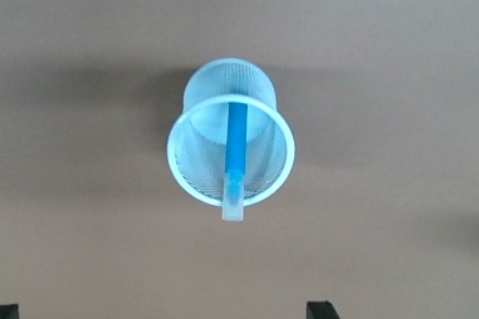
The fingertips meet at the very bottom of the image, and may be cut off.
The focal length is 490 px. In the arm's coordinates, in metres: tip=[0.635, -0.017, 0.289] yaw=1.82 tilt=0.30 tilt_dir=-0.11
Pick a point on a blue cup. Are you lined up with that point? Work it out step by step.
Blue cup: pixel (231, 153)
Where the gripper would land: (215, 78)
Offset right in the picture ≈ 0.017 m
Offset up in the picture ≈ -0.036 m
Picture right, in the arm's axes = (cos(yaw), sin(yaw)) = (cos(1.82), sin(1.82)) = (-0.247, 0.969)
Picture up, in the arm's axes = (-sin(yaw), cos(yaw)) = (-0.969, -0.247)
Move = offset right × picture right + offset up × picture up = 0.017 × (-0.247, 0.969) + (-0.036) × (-0.969, -0.247) = (0.031, 0.025) m
Target = tip + move = (0.635, -0.017) + (0.031, 0.025) = (0.666, 0.008) m
Length of the move = √(0.031² + 0.025²) = 0.040 m
Lined up (within 0.02 m)? 0.040 ≥ 0.02, so no
